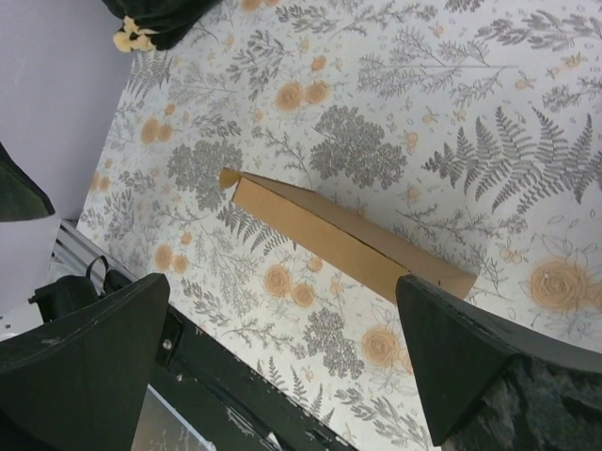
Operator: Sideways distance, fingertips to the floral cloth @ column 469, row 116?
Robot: Right: 18.5 centimeters
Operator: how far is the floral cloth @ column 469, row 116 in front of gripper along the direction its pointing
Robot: 26.4 centimeters
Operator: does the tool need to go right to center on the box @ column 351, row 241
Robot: Yes
